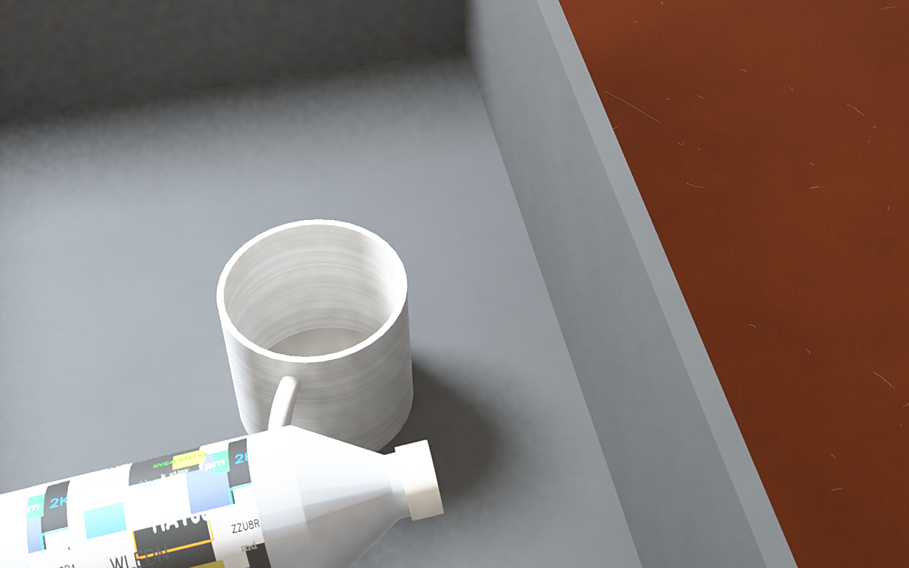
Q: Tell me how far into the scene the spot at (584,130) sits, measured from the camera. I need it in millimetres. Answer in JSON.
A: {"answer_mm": 676}
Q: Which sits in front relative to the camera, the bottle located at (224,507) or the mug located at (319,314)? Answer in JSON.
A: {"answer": "bottle"}
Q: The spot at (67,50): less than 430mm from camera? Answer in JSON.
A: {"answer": false}
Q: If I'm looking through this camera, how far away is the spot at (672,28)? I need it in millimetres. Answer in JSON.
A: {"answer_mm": 979}
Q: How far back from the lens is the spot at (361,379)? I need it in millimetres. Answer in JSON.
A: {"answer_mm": 708}
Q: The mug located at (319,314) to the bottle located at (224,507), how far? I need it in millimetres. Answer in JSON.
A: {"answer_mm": 241}
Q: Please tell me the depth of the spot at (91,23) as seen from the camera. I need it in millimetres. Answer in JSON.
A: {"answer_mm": 888}
